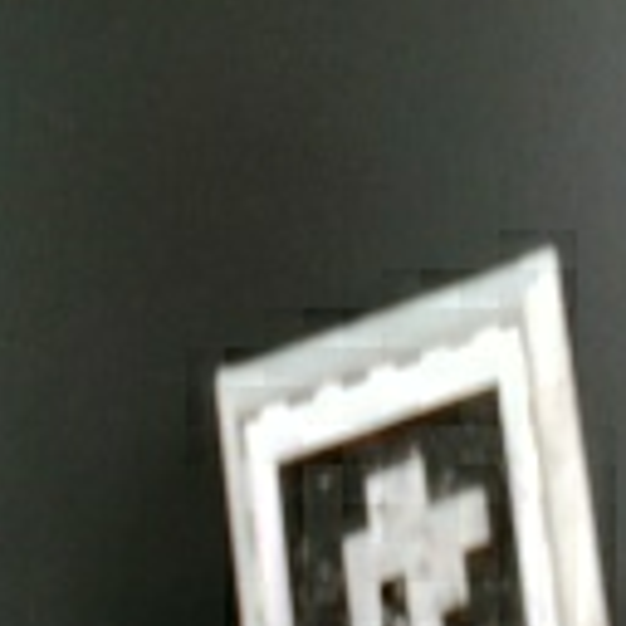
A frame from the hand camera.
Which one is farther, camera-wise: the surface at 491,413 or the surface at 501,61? the surface at 501,61
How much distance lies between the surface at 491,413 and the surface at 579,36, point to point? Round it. 4 cm
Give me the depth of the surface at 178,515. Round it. 10 cm
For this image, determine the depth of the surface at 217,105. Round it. 10 cm
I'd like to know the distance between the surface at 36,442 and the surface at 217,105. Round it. 3 cm
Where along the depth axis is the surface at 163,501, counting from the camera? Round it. 10 cm
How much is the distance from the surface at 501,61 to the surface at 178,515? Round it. 5 cm
